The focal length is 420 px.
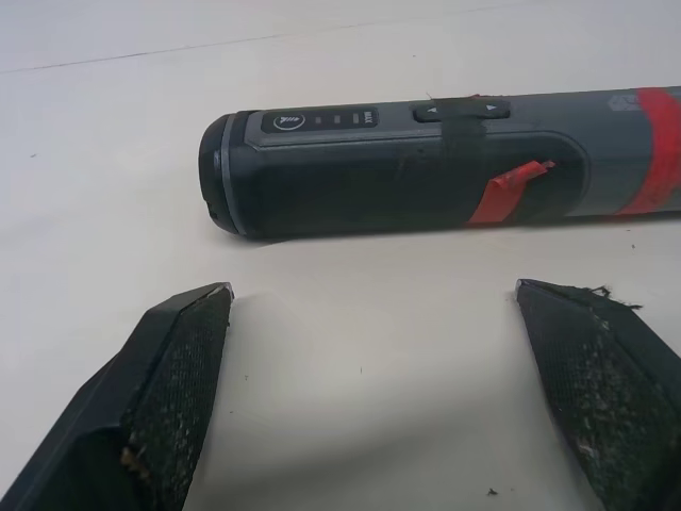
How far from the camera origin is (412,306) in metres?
0.108

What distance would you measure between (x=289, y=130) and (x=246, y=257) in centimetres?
3.7

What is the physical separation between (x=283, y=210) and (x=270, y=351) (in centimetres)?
3.6

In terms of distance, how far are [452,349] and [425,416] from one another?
0.018 metres

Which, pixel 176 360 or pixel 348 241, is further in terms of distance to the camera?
pixel 348 241

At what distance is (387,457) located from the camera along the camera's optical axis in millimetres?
84

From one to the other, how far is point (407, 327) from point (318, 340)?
0.072 feet

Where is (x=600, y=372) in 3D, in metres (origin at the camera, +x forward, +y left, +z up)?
(0.068, -0.043, -0.019)

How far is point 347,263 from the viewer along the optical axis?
115 mm

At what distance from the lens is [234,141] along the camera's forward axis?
104 millimetres

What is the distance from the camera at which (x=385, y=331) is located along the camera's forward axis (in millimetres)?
103

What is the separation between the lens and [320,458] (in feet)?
0.277

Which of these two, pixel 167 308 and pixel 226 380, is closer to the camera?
pixel 167 308

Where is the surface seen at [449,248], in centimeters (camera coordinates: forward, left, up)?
(11.6, -3.0, 0.3)

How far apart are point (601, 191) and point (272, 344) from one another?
92 mm

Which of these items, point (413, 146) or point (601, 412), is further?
point (413, 146)

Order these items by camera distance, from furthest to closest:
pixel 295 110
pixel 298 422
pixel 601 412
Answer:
1. pixel 295 110
2. pixel 298 422
3. pixel 601 412

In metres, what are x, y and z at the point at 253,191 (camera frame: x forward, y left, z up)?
(0.106, 0.022, 0.017)

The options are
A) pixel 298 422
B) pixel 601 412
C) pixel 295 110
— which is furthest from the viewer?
pixel 295 110

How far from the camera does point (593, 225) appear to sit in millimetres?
120

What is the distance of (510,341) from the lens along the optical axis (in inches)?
3.92

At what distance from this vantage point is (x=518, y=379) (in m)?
0.093
